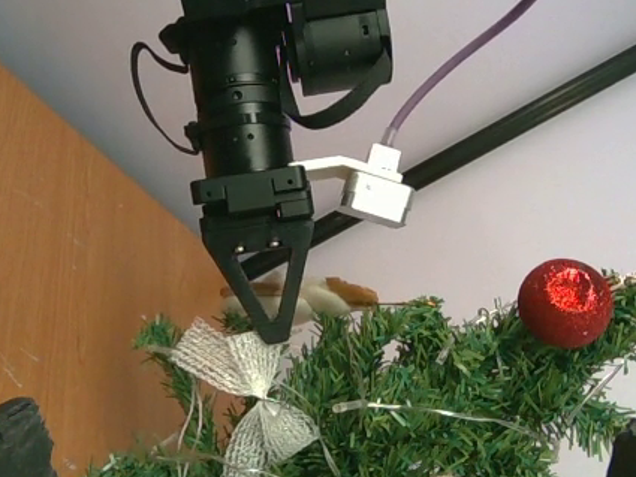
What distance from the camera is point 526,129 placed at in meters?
0.948

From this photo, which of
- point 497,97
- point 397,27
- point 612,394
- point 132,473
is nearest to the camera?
point 132,473

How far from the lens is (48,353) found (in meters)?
0.523

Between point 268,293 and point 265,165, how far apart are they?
0.082 metres

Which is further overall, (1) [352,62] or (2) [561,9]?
(2) [561,9]

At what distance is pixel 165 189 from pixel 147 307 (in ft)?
0.874

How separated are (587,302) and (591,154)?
2.128ft

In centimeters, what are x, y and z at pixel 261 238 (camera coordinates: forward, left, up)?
(34.5, 3.3, 0.0)

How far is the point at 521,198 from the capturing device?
2.919 feet

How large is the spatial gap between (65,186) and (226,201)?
0.412 m

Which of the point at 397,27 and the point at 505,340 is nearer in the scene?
the point at 505,340

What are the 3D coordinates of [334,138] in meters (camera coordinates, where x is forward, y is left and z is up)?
(0.915, -0.026, 0.157)

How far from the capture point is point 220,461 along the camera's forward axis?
34.7cm

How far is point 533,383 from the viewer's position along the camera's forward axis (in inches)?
13.22

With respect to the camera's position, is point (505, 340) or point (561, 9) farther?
point (561, 9)

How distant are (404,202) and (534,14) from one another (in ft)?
2.018

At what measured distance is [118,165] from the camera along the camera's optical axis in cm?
85.8

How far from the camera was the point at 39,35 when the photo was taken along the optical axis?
27.48 inches

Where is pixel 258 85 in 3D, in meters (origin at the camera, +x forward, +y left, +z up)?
(0.350, 0.036, 0.091)

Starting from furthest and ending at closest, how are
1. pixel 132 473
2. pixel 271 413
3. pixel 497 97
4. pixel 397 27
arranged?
pixel 497 97 → pixel 397 27 → pixel 271 413 → pixel 132 473

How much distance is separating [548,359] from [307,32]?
23.7 centimetres

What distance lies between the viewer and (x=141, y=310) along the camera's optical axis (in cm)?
68.4

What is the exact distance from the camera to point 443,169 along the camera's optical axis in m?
0.977
